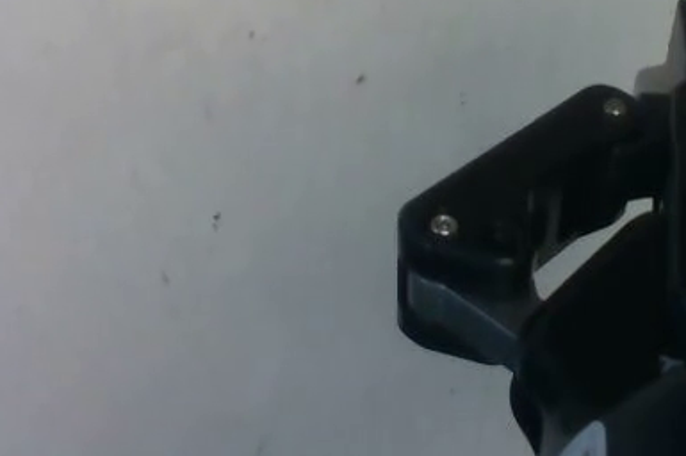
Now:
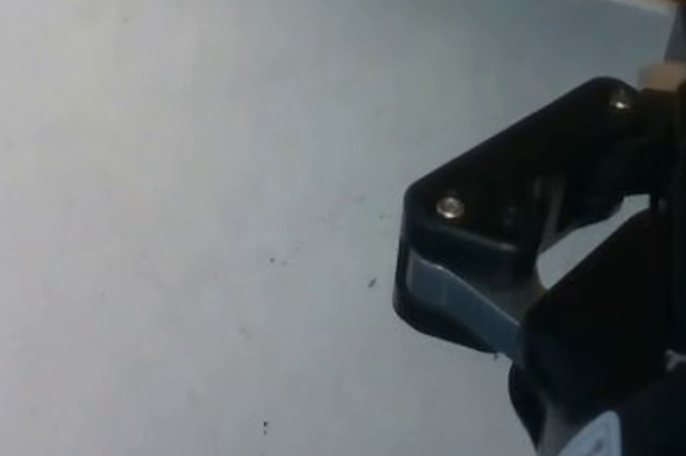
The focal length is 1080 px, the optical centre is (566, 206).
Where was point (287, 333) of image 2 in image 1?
[256, 119]
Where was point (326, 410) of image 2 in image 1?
[288, 210]
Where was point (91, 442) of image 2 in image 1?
[13, 214]
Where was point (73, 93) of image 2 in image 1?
out of view
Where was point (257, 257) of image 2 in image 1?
[234, 27]
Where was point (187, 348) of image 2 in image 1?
[139, 121]
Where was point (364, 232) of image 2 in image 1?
[359, 16]
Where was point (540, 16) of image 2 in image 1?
out of view
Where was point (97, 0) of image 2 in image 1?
out of view
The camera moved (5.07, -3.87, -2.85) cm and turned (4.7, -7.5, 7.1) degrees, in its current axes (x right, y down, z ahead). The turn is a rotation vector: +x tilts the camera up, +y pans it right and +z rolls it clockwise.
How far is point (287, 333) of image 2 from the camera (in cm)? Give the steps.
Same point in image 1: (256, 119)
Lens distortion: small
Corrected for the turn = (256, 119) rotated by (-4.7, 7.5, -7.1) degrees = (402, 238)
Parallax in x = 402 − 287 = 115 px
Pixels from centre = 402 − 566 = -164 px
Depth = (focal length × move right − pixels from centre × move ahead) ÷ parallax = (1080 × 5.07 − (-164) × (-2.85)) ÷ 115 = (5475.6 − 467.4) ÷ 115 = 5008.2 ÷ 115 = 43.5 cm
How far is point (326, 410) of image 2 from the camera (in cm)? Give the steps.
Same point in image 1: (288, 210)
Lens distortion: small
Corrected for the turn = (288, 210) rotated by (-4.7, 7.5, -7.1) degrees = (441, 323)
Parallax in x = 441 − 326 = 115 px
Pixels from centre = 441 − 566 = -125 px
Depth = (focal length × move right − pixels from centre × move ahead) ÷ parallax = (1080 × 5.07 − (-125) × (-2.85)) ÷ 115 = (5475.6 − 356.25) ÷ 115 = 5119.35 ÷ 115 = 44.5 cm
